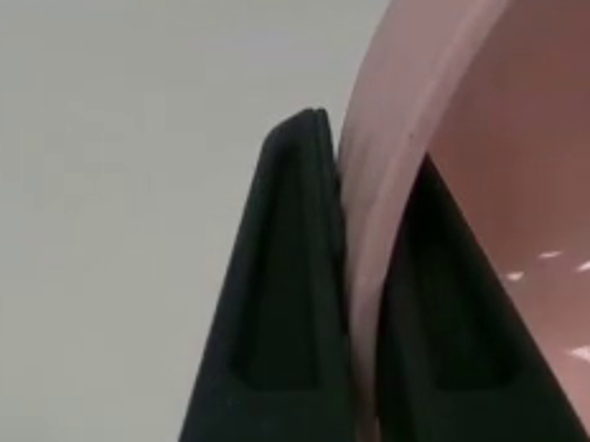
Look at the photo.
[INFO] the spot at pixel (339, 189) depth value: 102 millimetres
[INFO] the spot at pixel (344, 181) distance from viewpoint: 102 millimetres
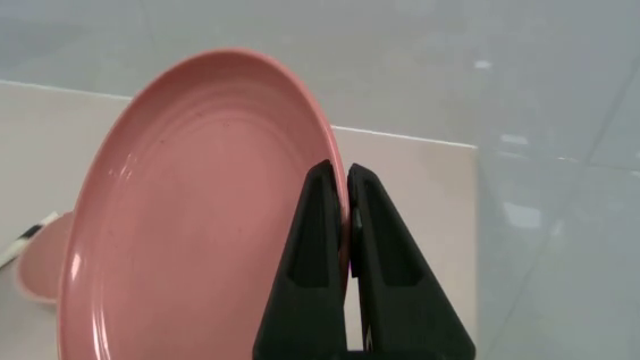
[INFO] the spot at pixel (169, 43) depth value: 708 millimetres
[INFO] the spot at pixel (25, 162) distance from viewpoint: 623 millimetres
